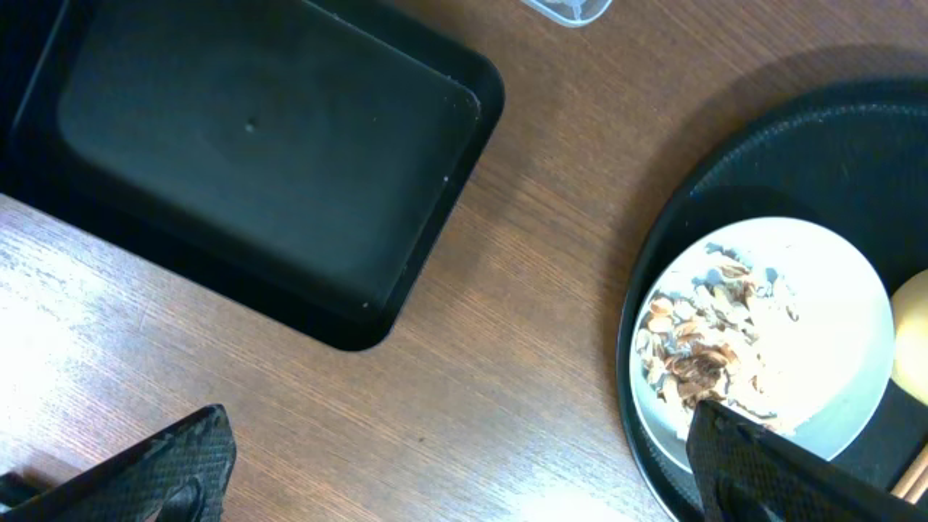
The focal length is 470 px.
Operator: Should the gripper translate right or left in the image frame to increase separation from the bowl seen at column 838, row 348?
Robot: left
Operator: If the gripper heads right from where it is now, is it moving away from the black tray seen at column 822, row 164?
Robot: No.
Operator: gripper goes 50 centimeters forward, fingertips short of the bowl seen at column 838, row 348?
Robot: No.
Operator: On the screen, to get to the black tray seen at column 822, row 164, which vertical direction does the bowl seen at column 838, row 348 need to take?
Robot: up
